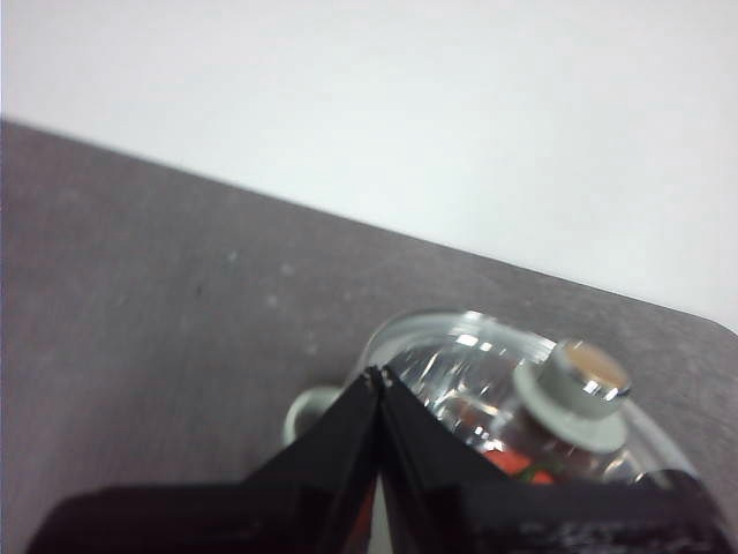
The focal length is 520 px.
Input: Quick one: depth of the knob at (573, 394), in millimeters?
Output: 281 mm
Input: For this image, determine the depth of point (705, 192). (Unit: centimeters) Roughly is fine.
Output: 90 cm
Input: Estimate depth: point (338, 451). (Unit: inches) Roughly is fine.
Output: 3 in
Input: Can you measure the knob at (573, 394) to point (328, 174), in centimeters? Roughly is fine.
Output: 56 cm
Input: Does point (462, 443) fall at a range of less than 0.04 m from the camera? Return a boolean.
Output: false
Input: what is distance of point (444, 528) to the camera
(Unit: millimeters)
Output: 62 mm
